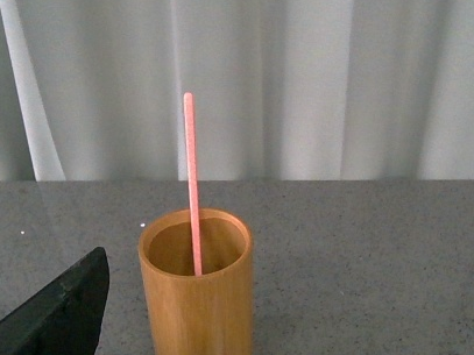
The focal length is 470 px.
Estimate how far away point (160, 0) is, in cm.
55.2
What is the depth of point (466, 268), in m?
0.496
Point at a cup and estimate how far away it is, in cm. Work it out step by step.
Location: (198, 313)
Edges: (147, 303), (252, 303)
Span in pixels = 252 - 147 = 105 px
Actual span: about 7.7 cm
Depth = focal length * actual span / span in pixels = 470 * 7.7 / 105 = 34.5 cm
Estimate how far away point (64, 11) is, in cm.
53.5
